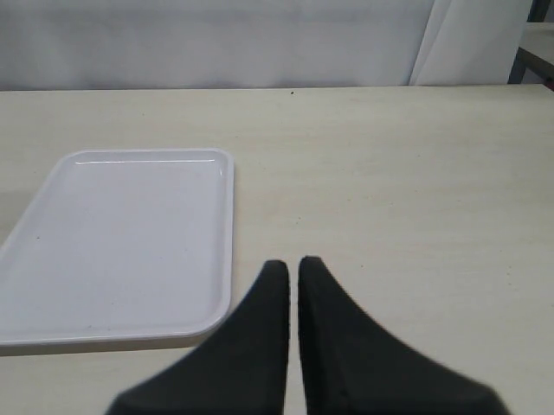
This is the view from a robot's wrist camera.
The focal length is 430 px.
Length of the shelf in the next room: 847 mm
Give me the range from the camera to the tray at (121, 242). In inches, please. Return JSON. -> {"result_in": 15.5}
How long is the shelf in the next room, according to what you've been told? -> 847 mm
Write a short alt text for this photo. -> A robot gripper reaches over a pale wooden table with an empty shallow container on the left.
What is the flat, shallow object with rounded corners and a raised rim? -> A tray
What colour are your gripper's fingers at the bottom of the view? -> Black
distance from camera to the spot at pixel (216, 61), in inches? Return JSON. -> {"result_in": 26.9}
